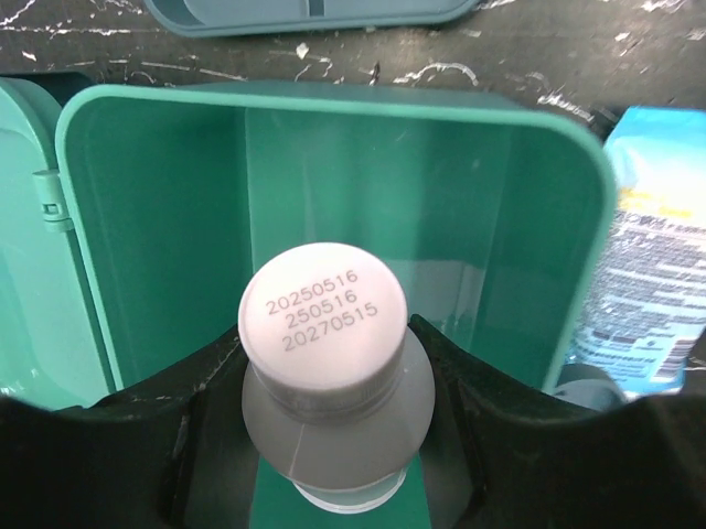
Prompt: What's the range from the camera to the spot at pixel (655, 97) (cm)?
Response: From the viewpoint of this photo, the spot at pixel (655, 97) is 20 cm away.

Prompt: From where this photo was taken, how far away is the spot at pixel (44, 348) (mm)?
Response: The distance between the lens and the spot at pixel (44, 348) is 255 mm.

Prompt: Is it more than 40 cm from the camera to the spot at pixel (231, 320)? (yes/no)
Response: no

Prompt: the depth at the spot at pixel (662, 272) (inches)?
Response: The distance between the lens and the spot at pixel (662, 272) is 8 in.

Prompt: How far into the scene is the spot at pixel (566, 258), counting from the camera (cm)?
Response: Measured from the camera, the spot at pixel (566, 258) is 13 cm away.

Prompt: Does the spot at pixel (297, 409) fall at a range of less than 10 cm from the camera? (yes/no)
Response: yes

